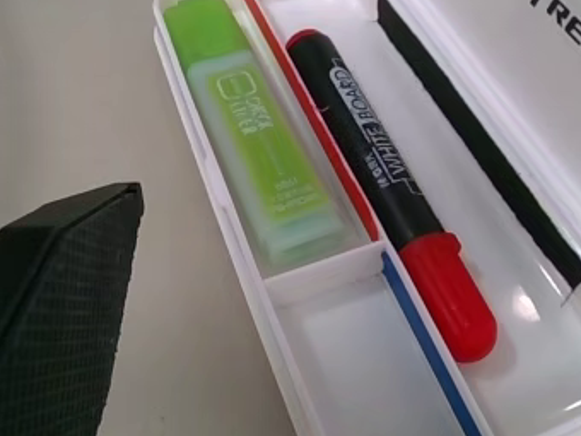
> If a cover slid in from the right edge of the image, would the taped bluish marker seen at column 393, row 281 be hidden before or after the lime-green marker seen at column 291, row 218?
Before.
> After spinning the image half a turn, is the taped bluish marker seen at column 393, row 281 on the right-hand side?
No.
